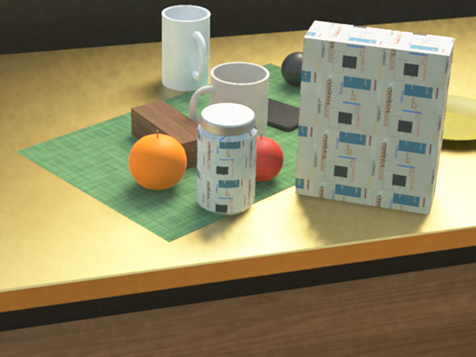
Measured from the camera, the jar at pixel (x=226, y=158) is 1.33 m away.
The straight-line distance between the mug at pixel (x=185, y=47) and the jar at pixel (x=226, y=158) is 0.39 m.
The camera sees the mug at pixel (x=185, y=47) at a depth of 1.68 m.
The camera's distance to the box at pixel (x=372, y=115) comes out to 1.35 m.
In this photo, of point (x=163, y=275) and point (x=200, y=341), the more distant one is point (x=200, y=341).
